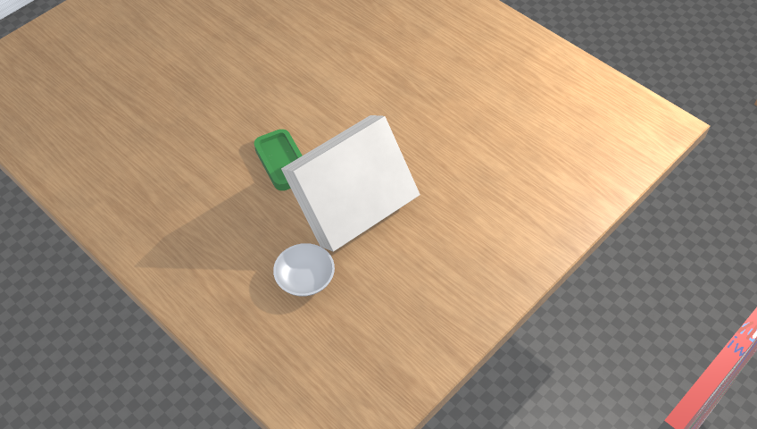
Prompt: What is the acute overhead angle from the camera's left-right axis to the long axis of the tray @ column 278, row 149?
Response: roughly 64 degrees

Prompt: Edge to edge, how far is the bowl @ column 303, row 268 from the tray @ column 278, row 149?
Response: roughly 11 centimeters

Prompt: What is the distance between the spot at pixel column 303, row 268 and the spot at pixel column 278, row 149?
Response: roughly 21 centimeters

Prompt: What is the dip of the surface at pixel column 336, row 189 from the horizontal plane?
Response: roughly 51 degrees

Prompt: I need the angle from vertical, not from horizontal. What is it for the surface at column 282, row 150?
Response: roughly 90 degrees

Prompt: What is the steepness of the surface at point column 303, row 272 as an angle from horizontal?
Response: roughly 0 degrees

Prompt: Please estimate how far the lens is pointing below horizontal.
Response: roughly 55 degrees

